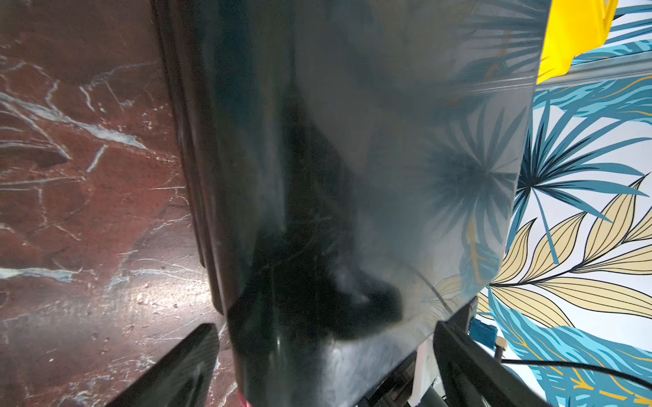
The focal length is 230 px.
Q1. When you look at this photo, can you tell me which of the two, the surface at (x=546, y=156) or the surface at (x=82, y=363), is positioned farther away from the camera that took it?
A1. surface at (x=546, y=156)

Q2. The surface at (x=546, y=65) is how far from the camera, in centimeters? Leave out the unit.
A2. 24.2

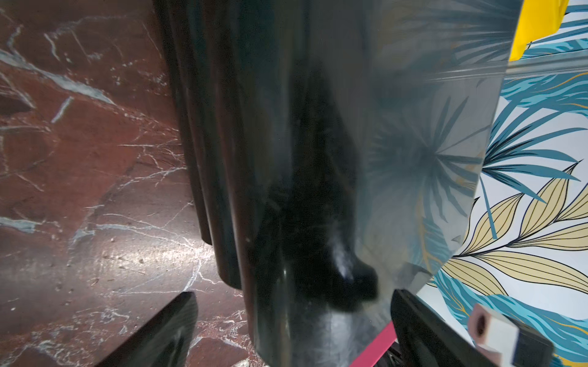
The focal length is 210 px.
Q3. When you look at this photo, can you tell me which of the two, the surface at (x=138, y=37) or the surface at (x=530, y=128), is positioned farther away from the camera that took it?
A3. surface at (x=530, y=128)

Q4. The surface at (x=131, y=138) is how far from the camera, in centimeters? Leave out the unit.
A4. 17.6

